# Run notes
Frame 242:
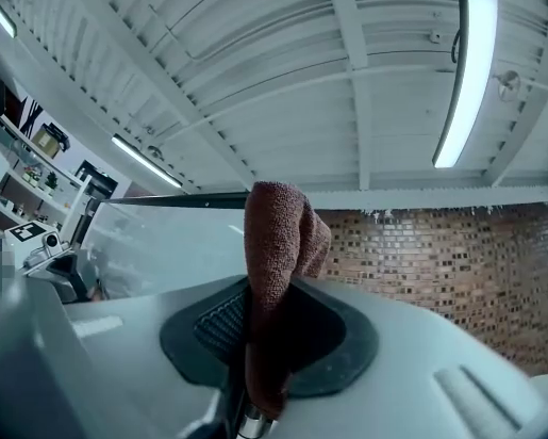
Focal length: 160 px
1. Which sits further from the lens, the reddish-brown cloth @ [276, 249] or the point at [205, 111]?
the point at [205, 111]
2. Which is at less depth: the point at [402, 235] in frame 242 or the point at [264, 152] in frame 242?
the point at [402, 235] in frame 242
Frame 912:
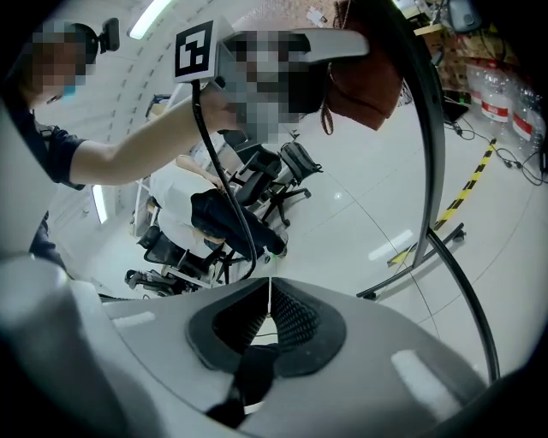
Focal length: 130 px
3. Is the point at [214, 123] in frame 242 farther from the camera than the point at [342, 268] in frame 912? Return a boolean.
true
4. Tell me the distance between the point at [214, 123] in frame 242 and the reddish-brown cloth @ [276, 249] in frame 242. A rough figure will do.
about 1.8 m
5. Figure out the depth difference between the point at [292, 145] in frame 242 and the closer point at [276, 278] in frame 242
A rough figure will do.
about 1.4 m
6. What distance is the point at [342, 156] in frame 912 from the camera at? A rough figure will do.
about 1.2 m
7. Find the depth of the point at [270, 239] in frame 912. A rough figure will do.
about 1.0 m
